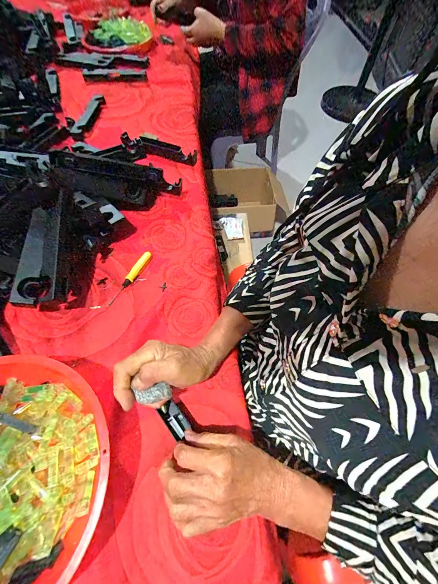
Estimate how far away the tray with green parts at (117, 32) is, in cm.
90.2
